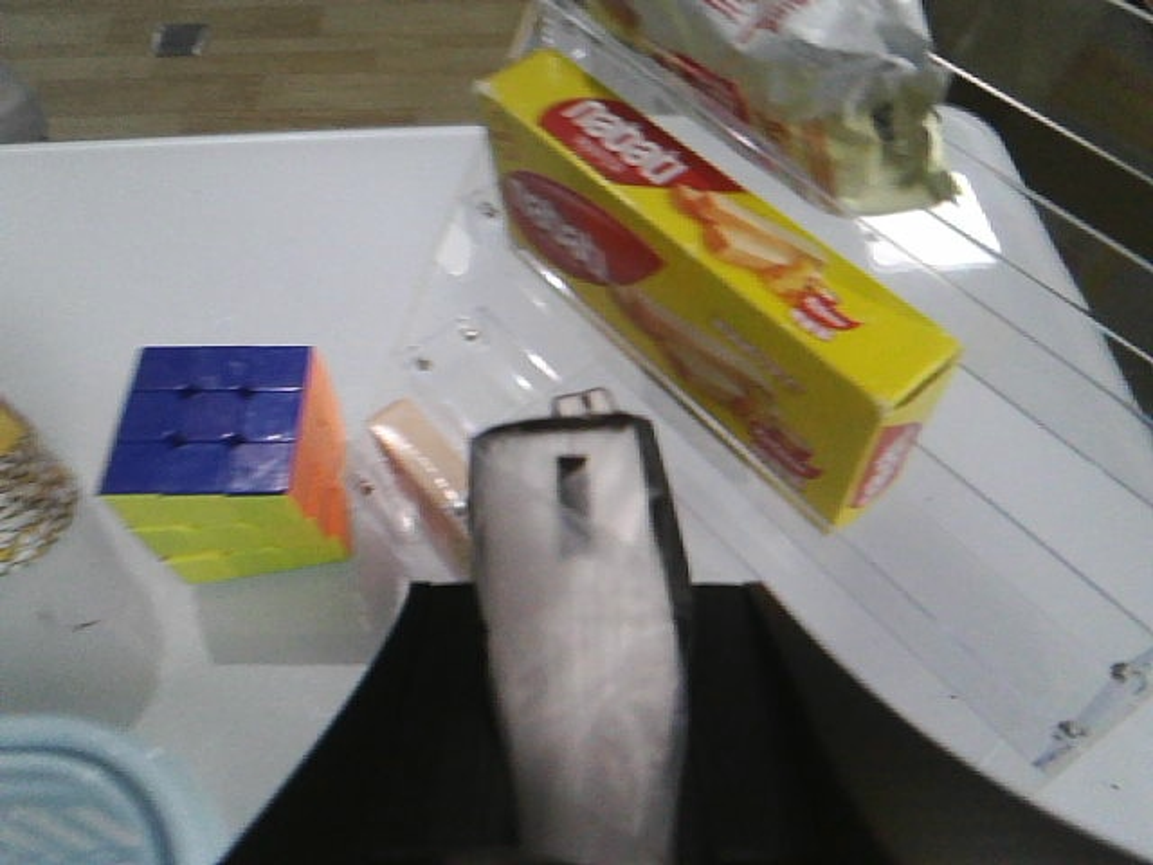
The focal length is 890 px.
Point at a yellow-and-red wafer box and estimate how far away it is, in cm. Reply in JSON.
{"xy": [786, 343], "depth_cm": 27.8}
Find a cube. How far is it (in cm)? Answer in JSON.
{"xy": [226, 460], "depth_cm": 41.6}
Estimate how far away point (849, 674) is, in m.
0.095
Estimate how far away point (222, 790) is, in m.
0.423
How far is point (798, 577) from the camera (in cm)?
48.0
